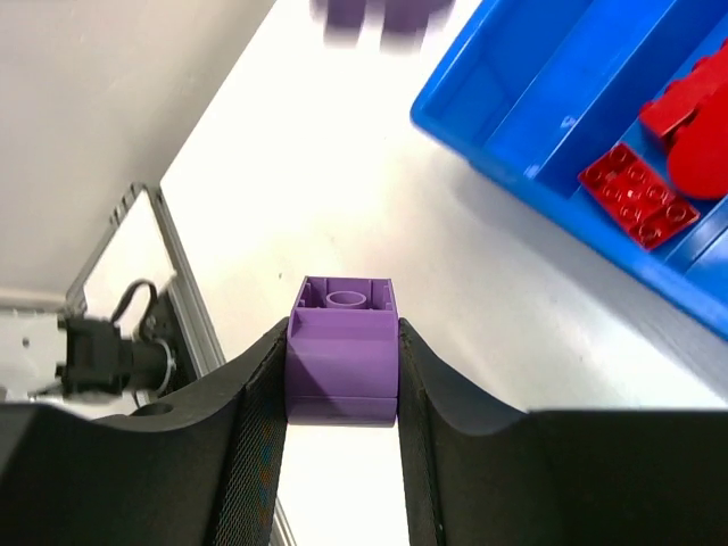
The scene depth at the spot at 124,380 is 488 mm.
The camera sees the spot at 116,59 at a depth of 579 mm.
In the real scene, the spot at 132,114 and the spot at 336,404 are separated by 672 mm, point to point.
